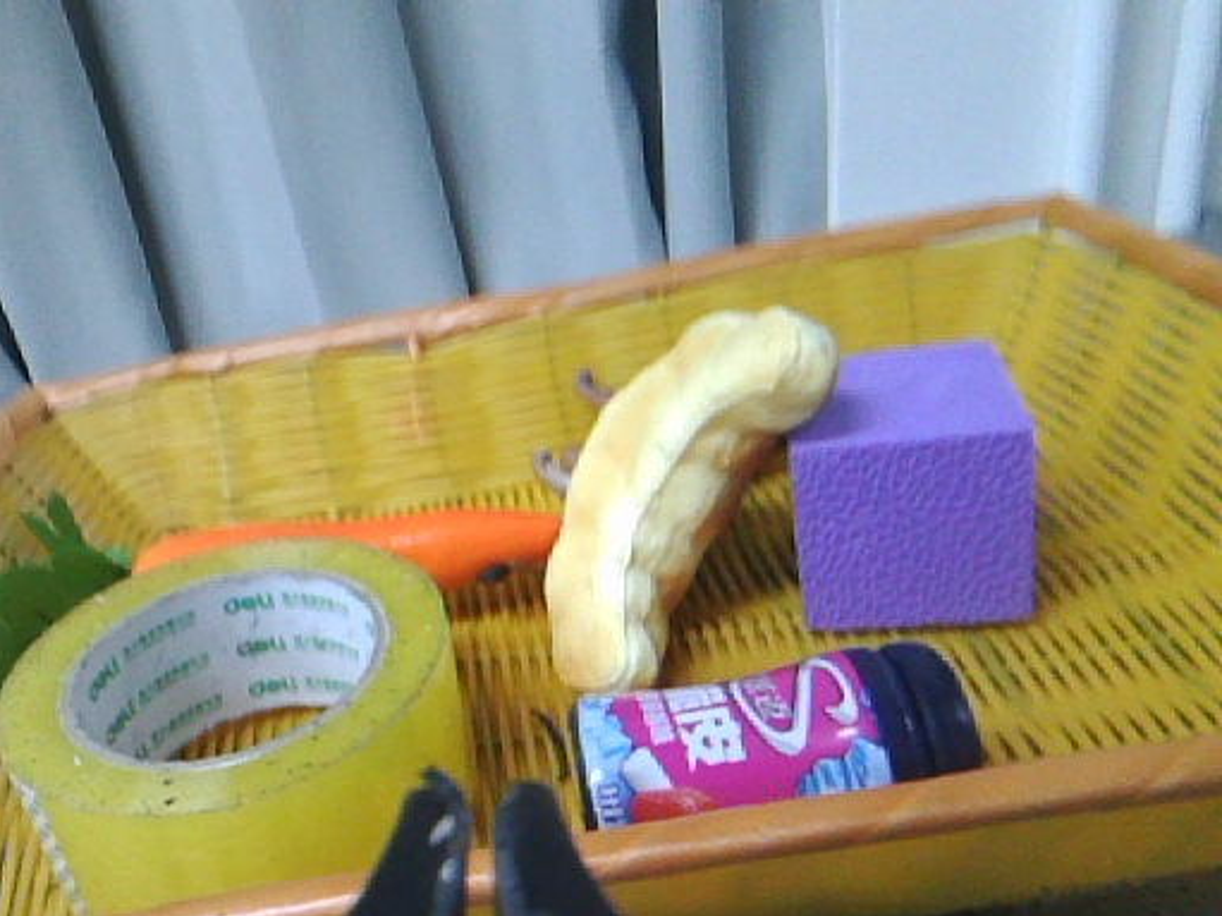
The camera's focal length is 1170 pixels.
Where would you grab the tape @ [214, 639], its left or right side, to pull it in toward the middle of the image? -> right
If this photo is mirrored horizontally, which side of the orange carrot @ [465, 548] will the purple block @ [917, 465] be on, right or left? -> left
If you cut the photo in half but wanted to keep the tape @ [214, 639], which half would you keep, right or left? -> left
